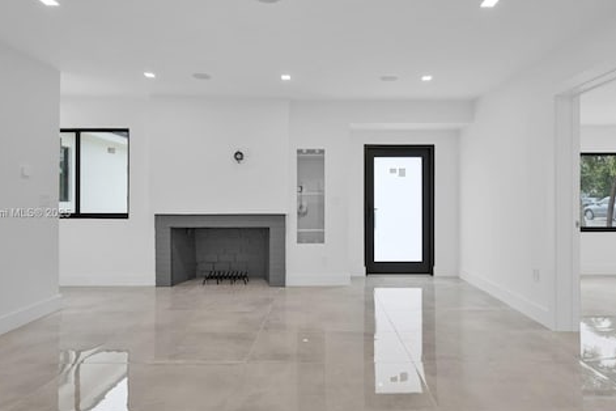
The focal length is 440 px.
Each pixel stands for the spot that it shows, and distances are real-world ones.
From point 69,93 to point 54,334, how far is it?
3527 millimetres

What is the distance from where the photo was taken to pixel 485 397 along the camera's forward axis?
8.37ft

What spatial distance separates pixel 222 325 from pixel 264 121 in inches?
121

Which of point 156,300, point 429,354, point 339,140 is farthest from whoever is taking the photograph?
point 339,140

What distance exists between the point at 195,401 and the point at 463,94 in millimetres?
5029

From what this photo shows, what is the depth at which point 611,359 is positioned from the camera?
3.21 metres

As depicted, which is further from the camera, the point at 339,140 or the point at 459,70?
the point at 339,140

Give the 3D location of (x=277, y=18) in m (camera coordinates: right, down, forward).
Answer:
(-0.23, -1.44, 3.48)

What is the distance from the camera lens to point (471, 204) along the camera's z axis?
635 cm

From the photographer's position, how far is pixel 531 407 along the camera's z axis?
7.88 ft

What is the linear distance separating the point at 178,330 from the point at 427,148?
15.9 ft

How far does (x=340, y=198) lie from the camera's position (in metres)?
6.34

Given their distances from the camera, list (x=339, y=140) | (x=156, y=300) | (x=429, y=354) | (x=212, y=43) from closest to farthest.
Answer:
1. (x=429, y=354)
2. (x=212, y=43)
3. (x=156, y=300)
4. (x=339, y=140)

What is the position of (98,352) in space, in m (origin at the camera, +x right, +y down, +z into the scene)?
(-1.61, 1.14, 3.45)

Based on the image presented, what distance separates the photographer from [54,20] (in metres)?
3.58

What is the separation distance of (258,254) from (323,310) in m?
2.29

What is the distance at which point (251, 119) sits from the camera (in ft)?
20.4

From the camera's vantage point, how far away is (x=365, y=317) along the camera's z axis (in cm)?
445

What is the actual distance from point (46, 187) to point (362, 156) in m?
4.36

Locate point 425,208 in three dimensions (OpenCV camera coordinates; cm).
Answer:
(192, 6, 715)

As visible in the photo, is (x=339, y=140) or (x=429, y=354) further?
(x=339, y=140)

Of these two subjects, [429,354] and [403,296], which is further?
[403,296]

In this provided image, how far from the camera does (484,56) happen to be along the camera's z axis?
14.1 feet
